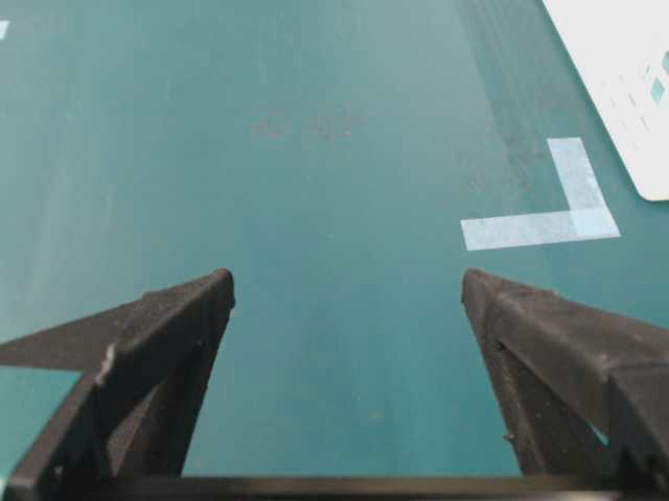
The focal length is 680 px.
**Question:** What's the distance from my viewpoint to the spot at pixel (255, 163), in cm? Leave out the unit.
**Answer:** 34.4

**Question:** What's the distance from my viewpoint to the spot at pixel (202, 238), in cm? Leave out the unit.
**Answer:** 31.6

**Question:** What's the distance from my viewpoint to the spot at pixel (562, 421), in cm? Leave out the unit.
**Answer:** 12.2

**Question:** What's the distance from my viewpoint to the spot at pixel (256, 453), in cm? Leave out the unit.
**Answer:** 25.8

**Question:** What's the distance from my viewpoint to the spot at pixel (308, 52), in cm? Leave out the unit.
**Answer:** 39.4

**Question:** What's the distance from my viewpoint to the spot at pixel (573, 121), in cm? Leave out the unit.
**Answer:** 36.6

